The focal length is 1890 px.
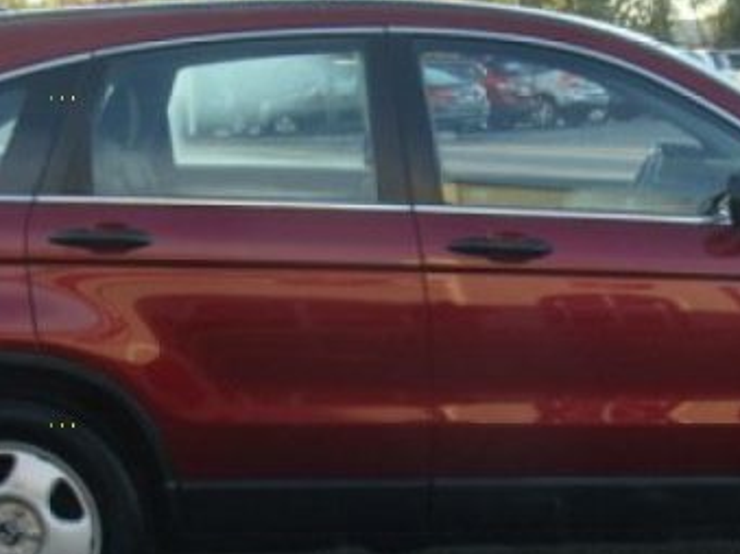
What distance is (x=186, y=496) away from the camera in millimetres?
4986

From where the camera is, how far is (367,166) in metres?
4.98

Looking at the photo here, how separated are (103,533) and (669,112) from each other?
187cm

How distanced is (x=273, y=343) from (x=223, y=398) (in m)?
0.20

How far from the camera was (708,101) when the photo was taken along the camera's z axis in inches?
198

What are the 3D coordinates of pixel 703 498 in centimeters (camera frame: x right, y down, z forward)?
(89, 59, 496)

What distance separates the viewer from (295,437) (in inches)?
195

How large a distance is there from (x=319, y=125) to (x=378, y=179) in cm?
23

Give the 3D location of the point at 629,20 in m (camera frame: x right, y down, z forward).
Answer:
(9.74, -9.62, 70.55)

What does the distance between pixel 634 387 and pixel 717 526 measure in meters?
0.46

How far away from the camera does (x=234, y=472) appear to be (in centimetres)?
498

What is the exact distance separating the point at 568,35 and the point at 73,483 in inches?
70.0

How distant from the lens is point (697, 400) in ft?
16.1

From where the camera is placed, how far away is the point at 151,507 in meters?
5.06

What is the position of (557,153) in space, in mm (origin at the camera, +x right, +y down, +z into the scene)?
(503, -330, 5045)

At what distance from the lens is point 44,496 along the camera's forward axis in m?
4.95

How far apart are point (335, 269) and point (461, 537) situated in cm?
80

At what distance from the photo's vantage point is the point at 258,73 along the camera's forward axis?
16.7 ft
